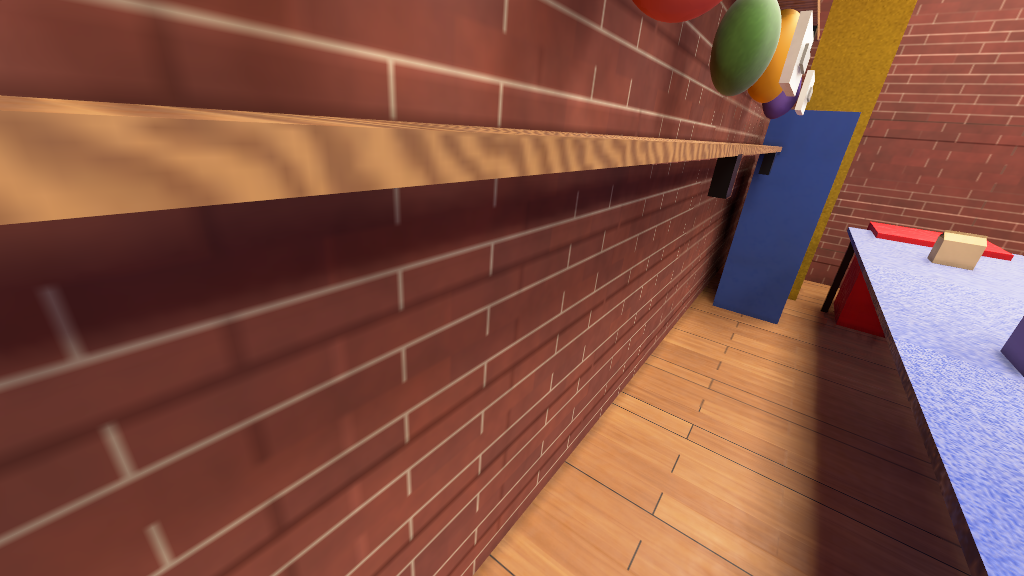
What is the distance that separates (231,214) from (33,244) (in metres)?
0.142

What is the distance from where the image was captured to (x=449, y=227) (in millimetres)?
691

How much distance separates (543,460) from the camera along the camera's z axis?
1.469 meters

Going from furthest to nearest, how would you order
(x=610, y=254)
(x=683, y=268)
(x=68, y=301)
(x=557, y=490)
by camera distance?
(x=683, y=268) > (x=557, y=490) > (x=610, y=254) > (x=68, y=301)

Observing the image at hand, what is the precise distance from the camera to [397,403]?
0.717m

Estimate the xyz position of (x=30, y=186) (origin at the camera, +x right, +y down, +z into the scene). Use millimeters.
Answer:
(-162, -34, 129)

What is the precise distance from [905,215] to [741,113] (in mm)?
2467

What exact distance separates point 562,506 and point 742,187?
12.157 ft

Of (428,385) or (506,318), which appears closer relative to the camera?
(428,385)

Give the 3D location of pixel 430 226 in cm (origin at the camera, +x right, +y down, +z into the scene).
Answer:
(-13.9, -10.5, 65.3)

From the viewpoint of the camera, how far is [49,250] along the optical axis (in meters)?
0.320

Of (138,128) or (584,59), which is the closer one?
(138,128)

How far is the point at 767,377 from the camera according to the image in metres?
2.434

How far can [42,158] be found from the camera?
0.129m

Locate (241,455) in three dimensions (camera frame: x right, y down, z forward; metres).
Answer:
(-0.357, 0.221, 0.505)

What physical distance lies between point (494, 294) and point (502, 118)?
14.42 inches

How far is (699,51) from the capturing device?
1.527 m

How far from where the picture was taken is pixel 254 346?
47.7cm

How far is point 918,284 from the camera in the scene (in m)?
1.956

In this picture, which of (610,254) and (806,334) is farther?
(806,334)

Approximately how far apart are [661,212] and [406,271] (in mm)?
1460

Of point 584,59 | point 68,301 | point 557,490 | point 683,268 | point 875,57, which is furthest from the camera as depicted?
point 875,57

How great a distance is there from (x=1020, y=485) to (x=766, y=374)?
179.7 centimetres
